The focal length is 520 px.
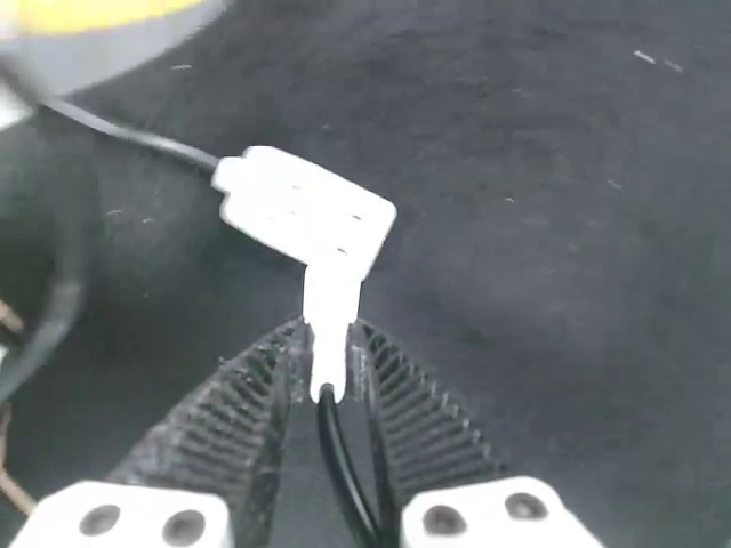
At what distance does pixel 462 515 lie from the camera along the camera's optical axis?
73 mm

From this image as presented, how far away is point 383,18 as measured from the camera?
17.4cm

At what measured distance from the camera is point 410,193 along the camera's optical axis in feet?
0.600

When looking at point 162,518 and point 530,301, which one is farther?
point 530,301

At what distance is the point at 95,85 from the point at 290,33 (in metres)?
0.068

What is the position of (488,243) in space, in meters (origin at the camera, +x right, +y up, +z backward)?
(0.046, 0.008, -0.186)

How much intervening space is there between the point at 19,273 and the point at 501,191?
174 millimetres

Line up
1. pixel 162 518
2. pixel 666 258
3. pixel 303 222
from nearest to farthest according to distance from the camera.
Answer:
pixel 162 518, pixel 303 222, pixel 666 258

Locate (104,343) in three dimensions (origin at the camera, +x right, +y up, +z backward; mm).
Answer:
(-93, -28, -190)

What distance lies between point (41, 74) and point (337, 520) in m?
0.193

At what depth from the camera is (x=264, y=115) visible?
17.8cm

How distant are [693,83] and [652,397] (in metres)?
0.113

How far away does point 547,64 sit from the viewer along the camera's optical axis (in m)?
0.177

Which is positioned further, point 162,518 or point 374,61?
point 374,61

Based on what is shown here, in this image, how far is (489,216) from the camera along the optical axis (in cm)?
18.4

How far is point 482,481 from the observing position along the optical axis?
0.081m

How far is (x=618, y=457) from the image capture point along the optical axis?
19.9 centimetres

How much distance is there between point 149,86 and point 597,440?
0.679 ft

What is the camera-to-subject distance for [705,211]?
18.5cm

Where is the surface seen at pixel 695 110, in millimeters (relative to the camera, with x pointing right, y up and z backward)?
(116, 54, -179)

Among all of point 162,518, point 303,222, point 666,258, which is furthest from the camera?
point 666,258

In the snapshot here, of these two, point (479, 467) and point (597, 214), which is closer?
point (479, 467)

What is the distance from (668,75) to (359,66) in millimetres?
106
